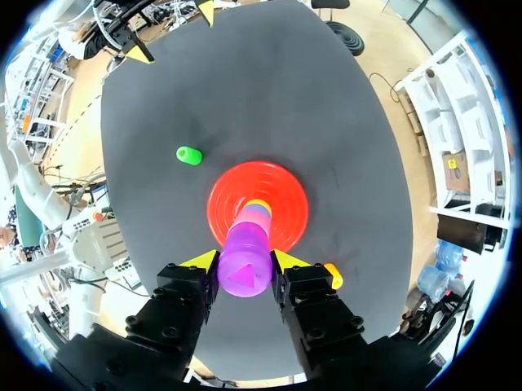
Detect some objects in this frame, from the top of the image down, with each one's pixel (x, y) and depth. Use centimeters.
1. green plastic cylinder: [189, 155]; 25.6 cm
2. red plate: [270, 182]; 26.9 cm
3. yellow plastic object: [338, 280]; 23.4 cm

